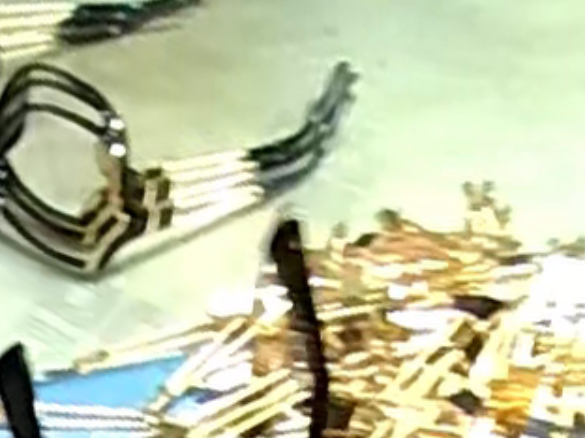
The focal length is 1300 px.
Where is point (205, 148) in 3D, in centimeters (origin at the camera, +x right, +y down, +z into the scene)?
(-3.4, -2.8, 51.5)

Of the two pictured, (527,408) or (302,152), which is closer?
(527,408)

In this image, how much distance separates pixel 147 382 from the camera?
1.371 ft

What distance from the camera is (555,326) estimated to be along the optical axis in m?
0.418

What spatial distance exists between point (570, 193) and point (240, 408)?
0.585 feet

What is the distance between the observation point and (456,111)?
1.823 ft

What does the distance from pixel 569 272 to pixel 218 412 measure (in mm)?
120

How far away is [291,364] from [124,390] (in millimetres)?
55

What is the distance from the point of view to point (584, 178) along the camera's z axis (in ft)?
1.697

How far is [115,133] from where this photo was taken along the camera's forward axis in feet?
1.464

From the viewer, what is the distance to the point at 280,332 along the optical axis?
0.425m

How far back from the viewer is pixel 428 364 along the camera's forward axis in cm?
39.6

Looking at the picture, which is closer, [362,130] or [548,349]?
[548,349]

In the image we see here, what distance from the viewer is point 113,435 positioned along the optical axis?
1.309ft

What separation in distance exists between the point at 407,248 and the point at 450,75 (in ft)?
0.442

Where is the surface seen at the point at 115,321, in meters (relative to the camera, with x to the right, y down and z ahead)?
(-0.061, 0.035, 0.447)

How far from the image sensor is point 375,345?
0.414m

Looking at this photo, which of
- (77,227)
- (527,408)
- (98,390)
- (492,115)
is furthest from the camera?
(492,115)

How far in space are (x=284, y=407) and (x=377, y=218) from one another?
4.36 inches

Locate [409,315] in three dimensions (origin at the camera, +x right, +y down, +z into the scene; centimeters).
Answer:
(3.6, 3.0, 41.3)

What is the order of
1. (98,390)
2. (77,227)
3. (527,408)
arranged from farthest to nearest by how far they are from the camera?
(77,227), (98,390), (527,408)

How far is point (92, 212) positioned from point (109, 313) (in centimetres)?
4.5

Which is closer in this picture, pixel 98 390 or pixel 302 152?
pixel 98 390
